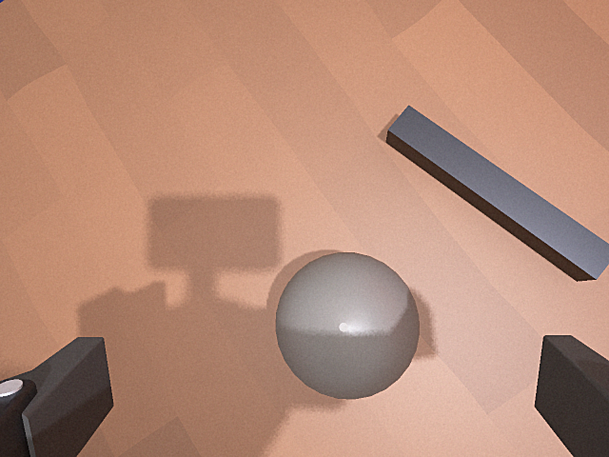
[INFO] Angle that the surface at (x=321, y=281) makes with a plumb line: 53°
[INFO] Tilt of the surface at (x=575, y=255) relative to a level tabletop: 1°
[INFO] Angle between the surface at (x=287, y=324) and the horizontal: 48°
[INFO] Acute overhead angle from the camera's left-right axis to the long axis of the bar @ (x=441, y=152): 40°
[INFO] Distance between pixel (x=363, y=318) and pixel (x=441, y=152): 10.5 cm
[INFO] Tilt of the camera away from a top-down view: 12°
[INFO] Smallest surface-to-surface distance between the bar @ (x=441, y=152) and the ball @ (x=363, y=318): 6.0 cm
